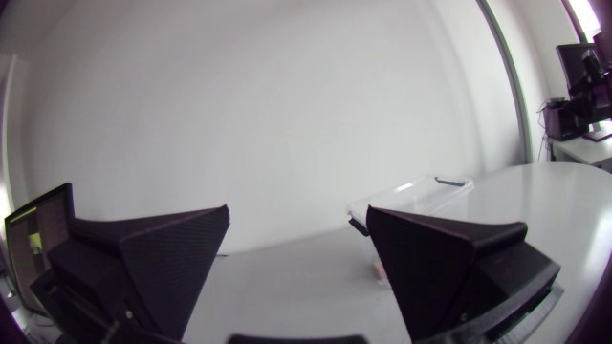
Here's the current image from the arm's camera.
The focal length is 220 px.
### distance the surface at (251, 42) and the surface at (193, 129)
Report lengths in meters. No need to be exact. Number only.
0.41

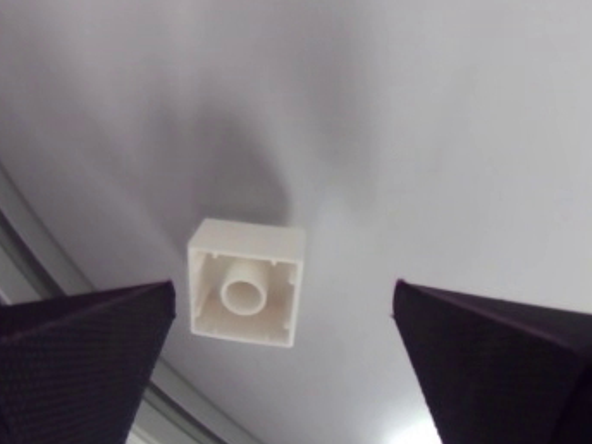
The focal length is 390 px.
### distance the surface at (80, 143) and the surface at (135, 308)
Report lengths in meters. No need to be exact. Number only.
0.07

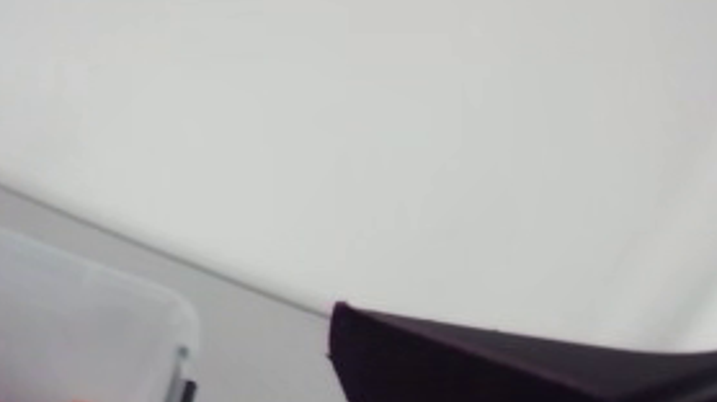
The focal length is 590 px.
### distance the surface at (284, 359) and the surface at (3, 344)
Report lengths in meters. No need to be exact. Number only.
0.29

